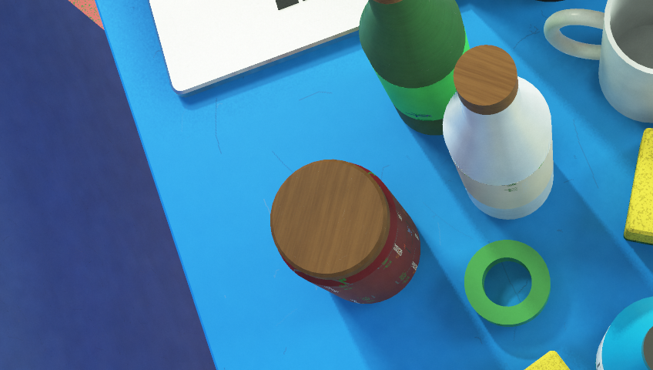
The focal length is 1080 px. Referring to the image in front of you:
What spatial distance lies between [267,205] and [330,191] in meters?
0.154

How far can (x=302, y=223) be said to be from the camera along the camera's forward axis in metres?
0.617

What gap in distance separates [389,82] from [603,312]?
21.1 cm

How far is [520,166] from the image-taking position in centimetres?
58.9

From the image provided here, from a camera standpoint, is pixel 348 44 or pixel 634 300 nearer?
pixel 634 300

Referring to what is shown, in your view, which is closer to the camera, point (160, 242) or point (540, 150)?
point (540, 150)

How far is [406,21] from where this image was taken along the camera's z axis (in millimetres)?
572

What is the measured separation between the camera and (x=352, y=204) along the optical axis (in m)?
0.613

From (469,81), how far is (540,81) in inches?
9.56

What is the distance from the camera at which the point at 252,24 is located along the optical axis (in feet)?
2.566

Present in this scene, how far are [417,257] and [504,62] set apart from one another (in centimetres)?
23.5

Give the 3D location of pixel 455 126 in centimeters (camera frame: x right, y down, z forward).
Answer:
(6.9, -3.2, 58.1)

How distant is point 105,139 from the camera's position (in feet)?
4.014

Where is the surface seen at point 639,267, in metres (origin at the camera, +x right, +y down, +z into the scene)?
(0.204, 0.053, 0.703)

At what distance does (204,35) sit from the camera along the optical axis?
789 mm

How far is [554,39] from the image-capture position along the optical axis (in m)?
0.692

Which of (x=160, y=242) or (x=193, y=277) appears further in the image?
(x=160, y=242)
